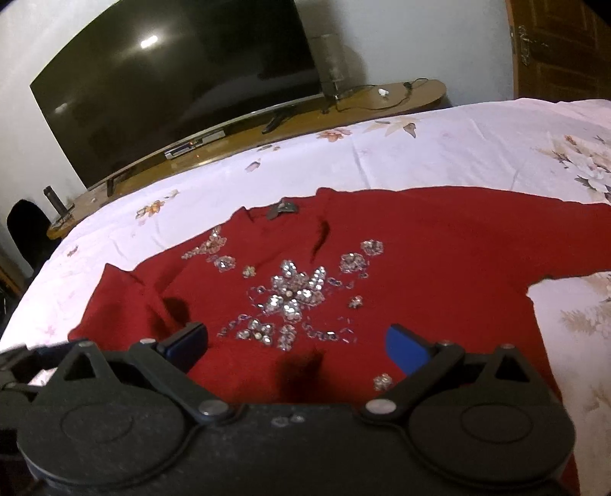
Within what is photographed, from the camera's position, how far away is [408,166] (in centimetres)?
37.8

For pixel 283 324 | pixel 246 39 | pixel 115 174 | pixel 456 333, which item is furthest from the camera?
pixel 115 174

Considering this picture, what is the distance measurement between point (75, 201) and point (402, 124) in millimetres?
1817

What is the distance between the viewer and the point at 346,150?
459 mm

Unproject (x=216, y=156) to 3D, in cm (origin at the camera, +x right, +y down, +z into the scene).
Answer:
(-28.3, -34.7, 88.6)

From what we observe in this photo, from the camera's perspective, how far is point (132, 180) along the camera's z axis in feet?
3.477

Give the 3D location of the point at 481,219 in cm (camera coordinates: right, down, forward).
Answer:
(19.1, -4.1, 25.4)

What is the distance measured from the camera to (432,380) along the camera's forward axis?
66 millimetres

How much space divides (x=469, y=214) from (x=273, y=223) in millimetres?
232

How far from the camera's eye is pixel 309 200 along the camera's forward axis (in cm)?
36.4

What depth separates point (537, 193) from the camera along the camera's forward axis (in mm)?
266

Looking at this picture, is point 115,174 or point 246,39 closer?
point 246,39

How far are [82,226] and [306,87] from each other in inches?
32.54

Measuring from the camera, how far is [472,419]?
0.047m

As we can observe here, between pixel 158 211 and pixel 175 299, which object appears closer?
pixel 175 299

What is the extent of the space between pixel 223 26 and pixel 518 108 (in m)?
0.884

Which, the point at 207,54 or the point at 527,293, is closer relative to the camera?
the point at 527,293

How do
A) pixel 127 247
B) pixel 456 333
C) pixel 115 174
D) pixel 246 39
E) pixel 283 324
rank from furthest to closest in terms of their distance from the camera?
pixel 115 174 > pixel 246 39 > pixel 127 247 > pixel 283 324 > pixel 456 333

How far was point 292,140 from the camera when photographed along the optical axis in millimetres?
545

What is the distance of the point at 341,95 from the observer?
0.956 metres

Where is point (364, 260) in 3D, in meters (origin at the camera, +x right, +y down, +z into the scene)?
(0.060, 0.001, 0.264)

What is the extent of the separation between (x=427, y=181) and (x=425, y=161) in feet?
0.176

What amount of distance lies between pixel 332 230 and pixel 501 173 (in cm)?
26.1
